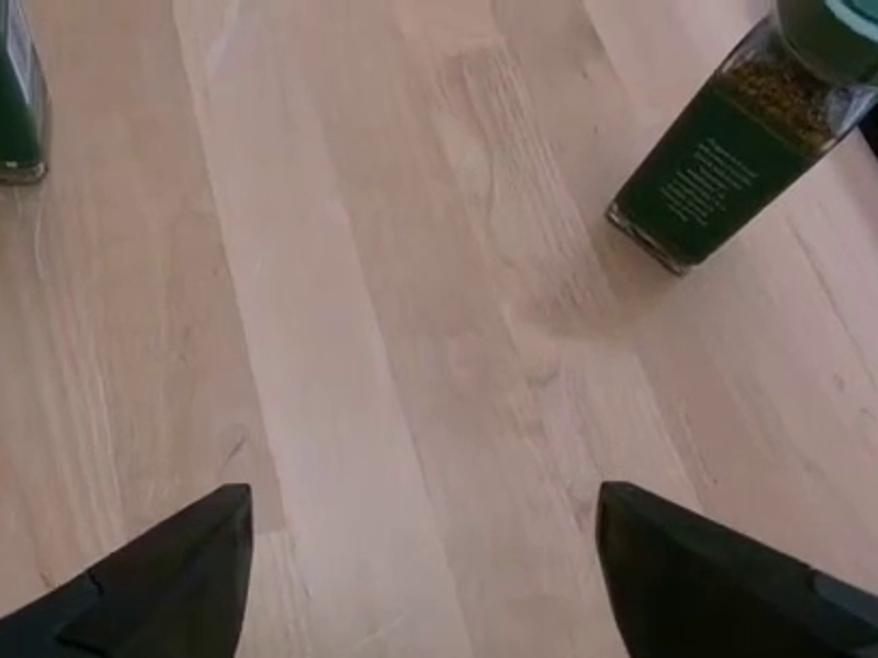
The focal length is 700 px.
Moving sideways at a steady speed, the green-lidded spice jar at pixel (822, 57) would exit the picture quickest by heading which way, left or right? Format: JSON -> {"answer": "right"}
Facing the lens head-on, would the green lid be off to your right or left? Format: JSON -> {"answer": "left"}
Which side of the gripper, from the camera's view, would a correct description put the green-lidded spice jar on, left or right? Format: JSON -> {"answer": "right"}
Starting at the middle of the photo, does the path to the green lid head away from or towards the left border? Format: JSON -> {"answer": "away from"}
